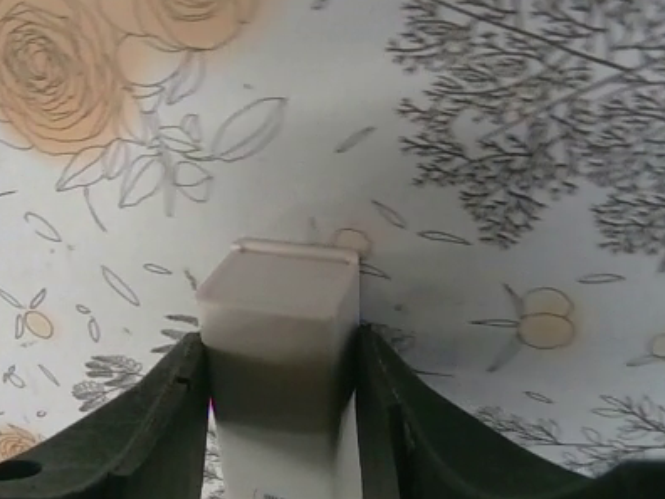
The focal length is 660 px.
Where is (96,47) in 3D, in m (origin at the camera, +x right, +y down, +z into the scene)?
(-0.049, -0.042, 0.135)

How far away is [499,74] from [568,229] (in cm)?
3.2

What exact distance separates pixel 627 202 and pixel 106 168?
4.28 inches

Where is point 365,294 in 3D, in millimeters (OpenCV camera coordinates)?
(7, 10, 146)

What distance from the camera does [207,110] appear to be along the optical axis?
0.444ft

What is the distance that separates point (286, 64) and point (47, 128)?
61mm

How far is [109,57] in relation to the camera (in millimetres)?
135

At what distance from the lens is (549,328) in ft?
0.454

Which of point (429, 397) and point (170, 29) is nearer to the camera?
point (429, 397)

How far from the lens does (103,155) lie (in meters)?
0.147

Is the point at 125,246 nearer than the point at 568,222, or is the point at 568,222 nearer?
the point at 568,222

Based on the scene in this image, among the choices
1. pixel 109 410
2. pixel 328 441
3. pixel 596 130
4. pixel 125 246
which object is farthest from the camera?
pixel 125 246

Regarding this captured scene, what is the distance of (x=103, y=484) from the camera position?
0.213 feet

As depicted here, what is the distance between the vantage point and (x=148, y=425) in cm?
8.9

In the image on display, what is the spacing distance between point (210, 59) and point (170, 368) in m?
0.061

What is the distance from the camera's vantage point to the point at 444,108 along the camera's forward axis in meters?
0.123

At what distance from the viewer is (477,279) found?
13.7 cm

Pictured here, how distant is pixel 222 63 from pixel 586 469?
12.0cm

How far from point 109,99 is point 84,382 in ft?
0.290

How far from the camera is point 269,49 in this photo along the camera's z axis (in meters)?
0.126

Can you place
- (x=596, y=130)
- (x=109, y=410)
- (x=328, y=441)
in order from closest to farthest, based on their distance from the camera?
(x=109, y=410) → (x=596, y=130) → (x=328, y=441)

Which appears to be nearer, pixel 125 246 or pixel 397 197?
pixel 397 197

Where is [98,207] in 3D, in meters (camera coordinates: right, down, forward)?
(-0.056, -0.010, 0.155)
